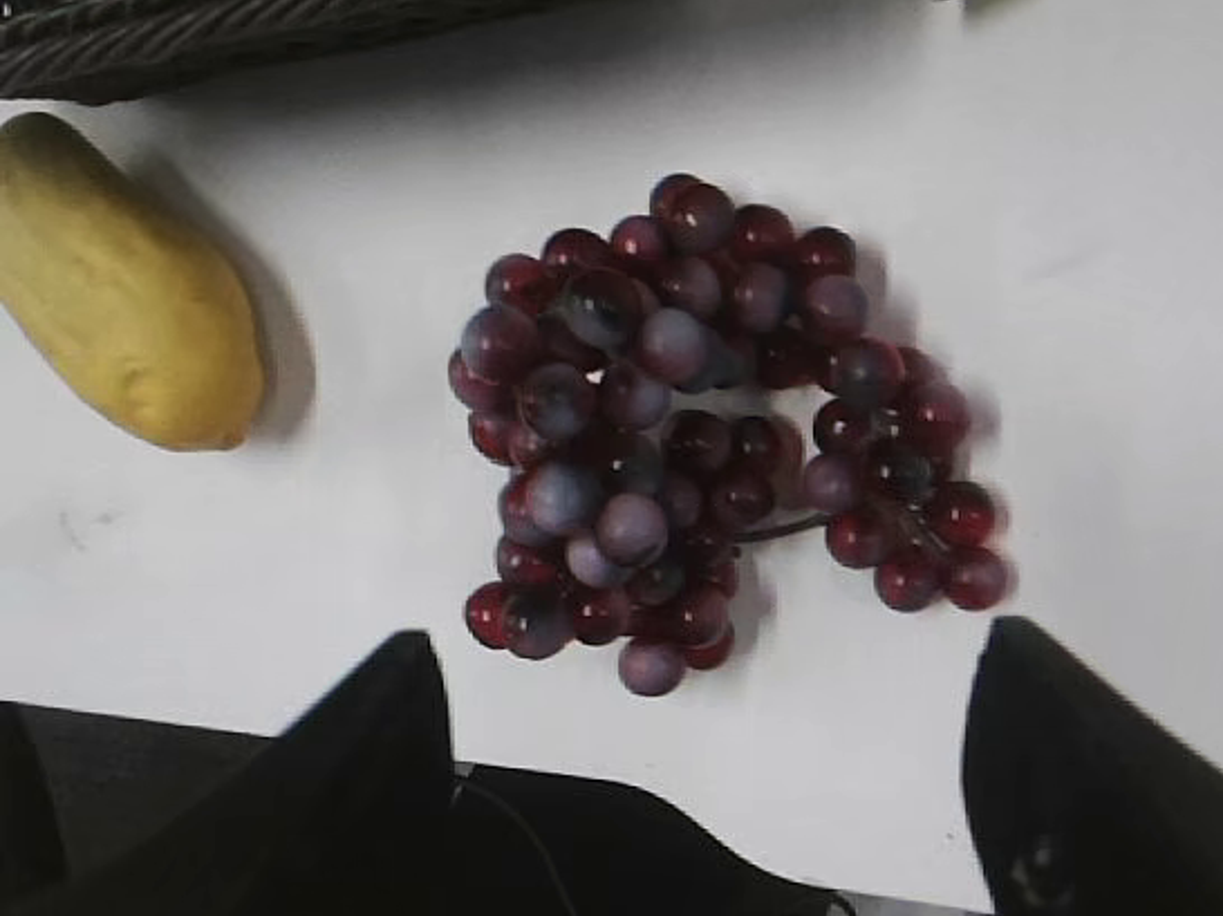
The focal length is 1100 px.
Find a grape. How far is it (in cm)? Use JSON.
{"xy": [635, 522], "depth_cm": 26.4}
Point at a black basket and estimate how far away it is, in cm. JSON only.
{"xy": [72, 45], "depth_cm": 25.5}
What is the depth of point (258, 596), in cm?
38.8
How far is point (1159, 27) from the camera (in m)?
0.282
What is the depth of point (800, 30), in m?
0.308
